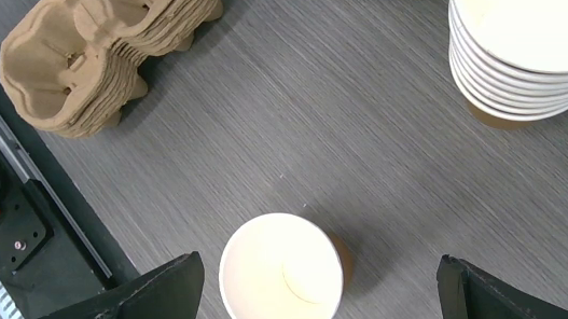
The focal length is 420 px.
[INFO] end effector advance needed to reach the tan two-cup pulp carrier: 0.289 m
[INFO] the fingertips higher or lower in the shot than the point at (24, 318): higher
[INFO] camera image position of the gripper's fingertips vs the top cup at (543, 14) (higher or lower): lower
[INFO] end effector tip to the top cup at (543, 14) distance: 0.128 m
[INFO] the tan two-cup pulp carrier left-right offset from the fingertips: left by 0.240 m
